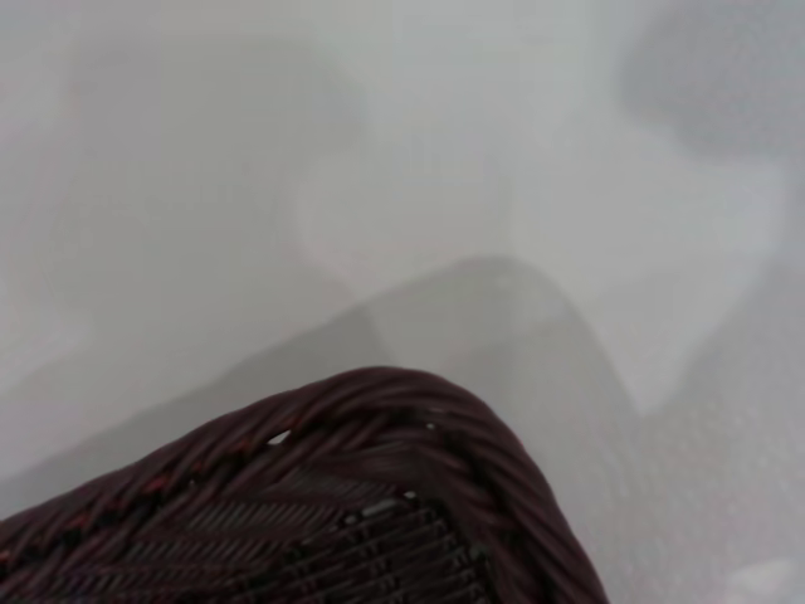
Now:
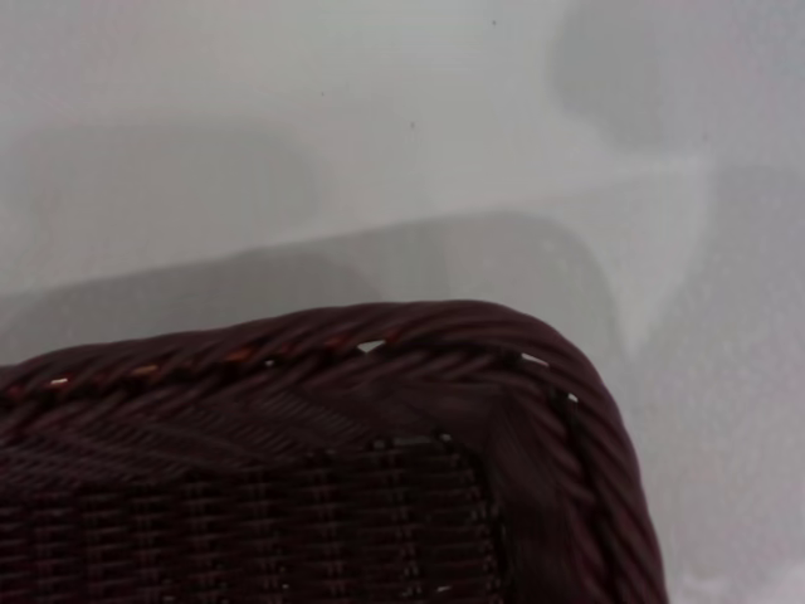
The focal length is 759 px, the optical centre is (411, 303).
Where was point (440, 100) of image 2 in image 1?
[496, 237]
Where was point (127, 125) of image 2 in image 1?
[188, 204]
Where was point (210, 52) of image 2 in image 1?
[280, 148]
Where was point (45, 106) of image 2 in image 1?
[112, 170]
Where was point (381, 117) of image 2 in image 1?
[435, 244]
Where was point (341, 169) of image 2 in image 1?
[387, 287]
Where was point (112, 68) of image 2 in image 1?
[183, 145]
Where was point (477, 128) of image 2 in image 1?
[527, 273]
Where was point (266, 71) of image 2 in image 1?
[331, 177]
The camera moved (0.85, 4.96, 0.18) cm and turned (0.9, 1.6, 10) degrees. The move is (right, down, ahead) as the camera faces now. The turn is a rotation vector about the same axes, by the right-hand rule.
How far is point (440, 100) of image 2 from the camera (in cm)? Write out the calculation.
In image 1: (496, 237)
Lens distortion: small
Corrected for the turn = (496, 237) rotated by (-0.9, -1.6, -10) degrees = (463, 237)
Parallax in y = 237 − 100 = 137 px
Pixels from centre = 237 − 303 = -66 px
Depth = (focal length × move down − pixels from centre × move ahead) / parallax = (759 × 4.96 − (-66) × 0.18) / 137 = (3764.64 − (-11.88)) / 137 = 3776.52 / 137 = 27.6 cm
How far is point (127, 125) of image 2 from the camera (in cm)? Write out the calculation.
In image 1: (188, 204)
Lens distortion: small
Corrected for the turn = (188, 204) rotated by (-0.9, -1.6, -10) degrees = (152, 258)
Parallax in y = 258 − 125 = 133 px
Pixels from centre = 258 − 303 = -45 px
Depth = (focal length × move down − pixels from centre × move ahead) / parallax = (759 × 4.96 − (-45) × 0.18) / 133 = (3764.64 − (-8.1)) / 133 = 3772.74 / 133 = 28.4 cm
